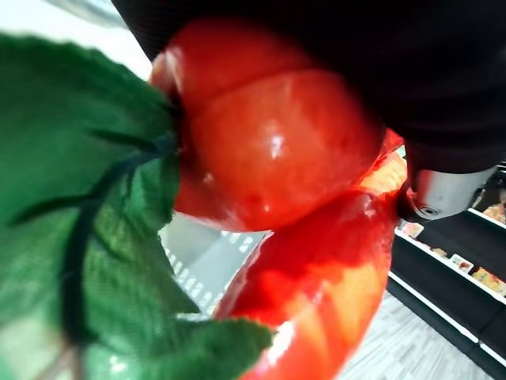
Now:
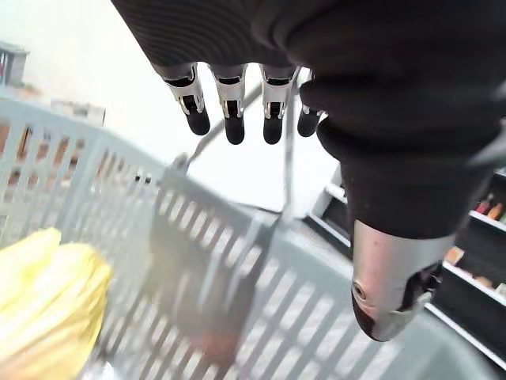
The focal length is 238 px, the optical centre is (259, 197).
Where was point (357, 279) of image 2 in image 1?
moved
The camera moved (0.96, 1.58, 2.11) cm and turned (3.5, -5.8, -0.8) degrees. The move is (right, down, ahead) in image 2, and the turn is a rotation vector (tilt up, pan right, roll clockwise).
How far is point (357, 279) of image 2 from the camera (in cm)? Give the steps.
Match in image 1: it moved, so can't triangulate
Estimated depth ≈ 8.3 cm
